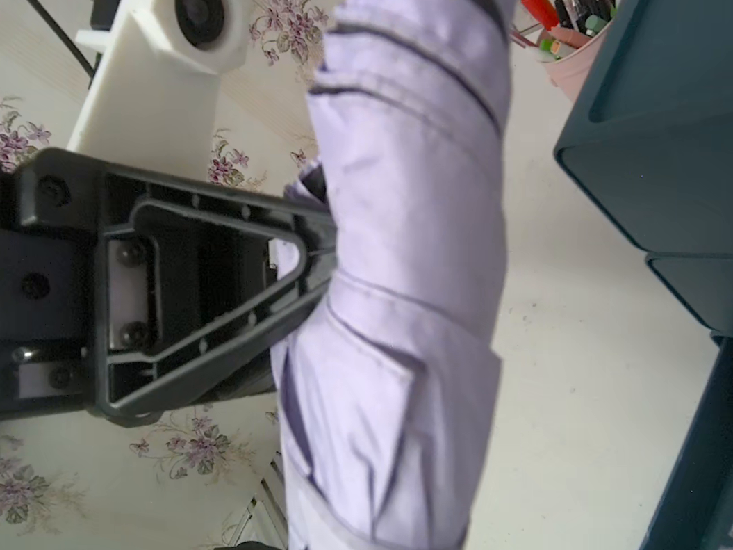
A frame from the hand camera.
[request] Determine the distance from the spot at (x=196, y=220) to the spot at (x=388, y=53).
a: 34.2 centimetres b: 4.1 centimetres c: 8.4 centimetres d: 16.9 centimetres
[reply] c
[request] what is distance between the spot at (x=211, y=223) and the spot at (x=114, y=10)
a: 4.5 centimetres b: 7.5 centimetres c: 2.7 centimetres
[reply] b
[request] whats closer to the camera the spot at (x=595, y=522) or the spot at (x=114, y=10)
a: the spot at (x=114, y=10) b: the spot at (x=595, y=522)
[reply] a
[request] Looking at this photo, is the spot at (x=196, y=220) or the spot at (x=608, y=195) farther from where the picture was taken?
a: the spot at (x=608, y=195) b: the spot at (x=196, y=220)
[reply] a
